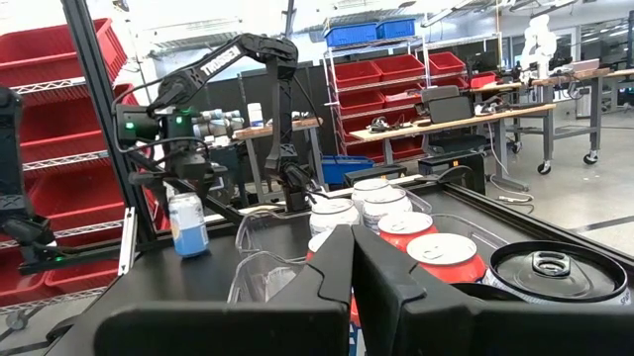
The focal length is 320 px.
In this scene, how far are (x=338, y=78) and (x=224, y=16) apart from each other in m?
2.02

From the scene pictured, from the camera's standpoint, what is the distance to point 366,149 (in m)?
3.55

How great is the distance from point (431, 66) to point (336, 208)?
436.3 cm

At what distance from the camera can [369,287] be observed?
79 millimetres

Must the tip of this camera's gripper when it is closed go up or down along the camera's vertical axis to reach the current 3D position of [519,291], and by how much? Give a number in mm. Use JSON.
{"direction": "down", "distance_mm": 34}

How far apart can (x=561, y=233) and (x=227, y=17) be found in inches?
187.51

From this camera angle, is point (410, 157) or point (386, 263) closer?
point (386, 263)

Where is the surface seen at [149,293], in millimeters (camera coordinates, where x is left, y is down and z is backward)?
(288, 193, -546)

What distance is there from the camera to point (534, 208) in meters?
2.66

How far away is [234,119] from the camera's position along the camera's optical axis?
3.00 meters

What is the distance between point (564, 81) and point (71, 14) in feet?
13.12

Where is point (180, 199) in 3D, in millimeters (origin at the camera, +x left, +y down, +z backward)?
(266, 37, -626)

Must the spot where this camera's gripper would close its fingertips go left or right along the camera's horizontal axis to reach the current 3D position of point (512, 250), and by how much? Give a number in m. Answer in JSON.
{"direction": "right", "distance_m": 0.099}

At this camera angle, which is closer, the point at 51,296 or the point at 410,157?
the point at 51,296

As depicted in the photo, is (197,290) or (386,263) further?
(197,290)

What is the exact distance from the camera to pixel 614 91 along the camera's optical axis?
549.8 cm

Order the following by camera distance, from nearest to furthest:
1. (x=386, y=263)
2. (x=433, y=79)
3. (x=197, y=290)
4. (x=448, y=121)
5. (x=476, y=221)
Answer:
1. (x=386, y=263)
2. (x=197, y=290)
3. (x=476, y=221)
4. (x=448, y=121)
5. (x=433, y=79)

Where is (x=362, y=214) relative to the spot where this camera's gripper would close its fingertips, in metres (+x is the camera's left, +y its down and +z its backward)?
(-0.049, 0.027, -0.321)

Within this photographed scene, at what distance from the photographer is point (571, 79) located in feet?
10.55

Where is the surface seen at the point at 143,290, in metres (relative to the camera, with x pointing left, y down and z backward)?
(0.306, 0.194, -0.562)

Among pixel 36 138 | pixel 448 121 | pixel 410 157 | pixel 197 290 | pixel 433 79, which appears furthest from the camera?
pixel 433 79

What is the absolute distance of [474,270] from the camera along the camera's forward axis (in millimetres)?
236

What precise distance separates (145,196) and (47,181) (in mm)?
1217

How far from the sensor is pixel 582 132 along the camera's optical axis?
3.45 meters

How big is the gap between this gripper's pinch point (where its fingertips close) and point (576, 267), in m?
0.13

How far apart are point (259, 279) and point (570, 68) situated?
4.04 metres

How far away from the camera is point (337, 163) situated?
2.95 metres
